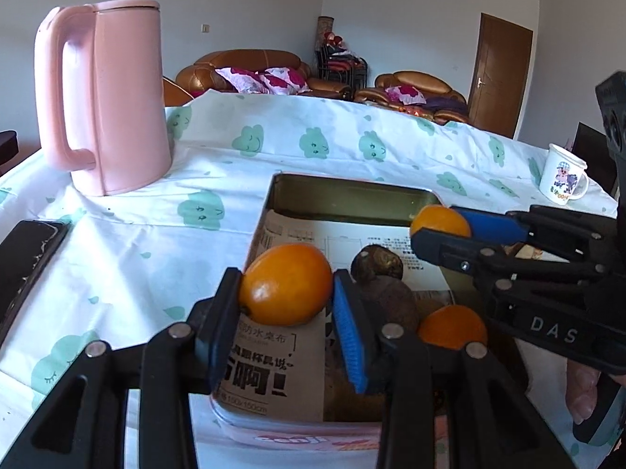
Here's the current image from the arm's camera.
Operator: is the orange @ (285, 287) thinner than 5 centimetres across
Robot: yes
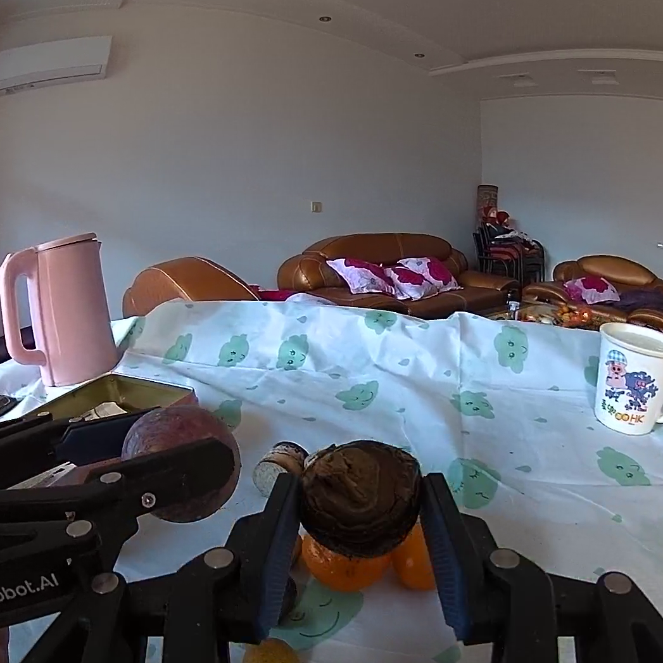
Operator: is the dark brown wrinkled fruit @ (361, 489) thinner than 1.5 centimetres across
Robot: no
